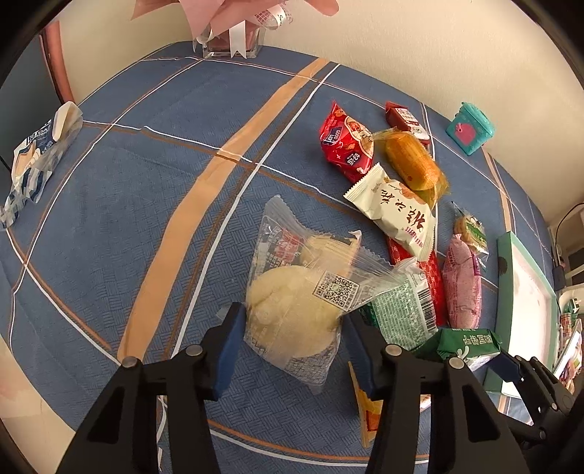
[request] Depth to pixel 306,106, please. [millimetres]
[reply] 251 mm.
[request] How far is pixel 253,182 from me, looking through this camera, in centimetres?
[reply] 19 cm.
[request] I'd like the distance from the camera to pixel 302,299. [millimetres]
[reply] 105 mm.
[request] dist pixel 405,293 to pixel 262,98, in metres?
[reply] 0.28 m.
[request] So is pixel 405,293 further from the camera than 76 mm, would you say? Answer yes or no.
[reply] Yes.
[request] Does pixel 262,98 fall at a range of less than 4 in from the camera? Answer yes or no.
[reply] No.
